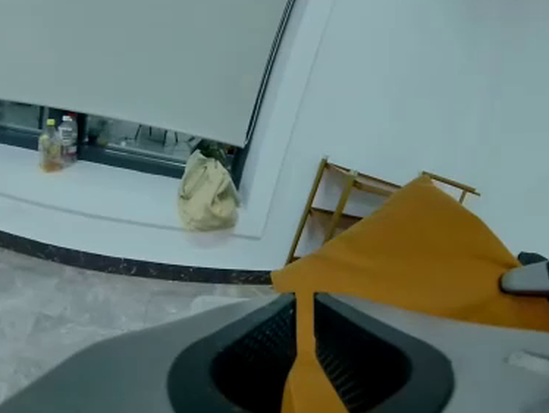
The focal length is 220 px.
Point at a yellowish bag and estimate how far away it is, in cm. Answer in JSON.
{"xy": [210, 202], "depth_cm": 67.9}
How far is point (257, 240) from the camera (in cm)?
94.9
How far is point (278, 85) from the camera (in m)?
0.767
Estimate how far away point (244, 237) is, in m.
0.919
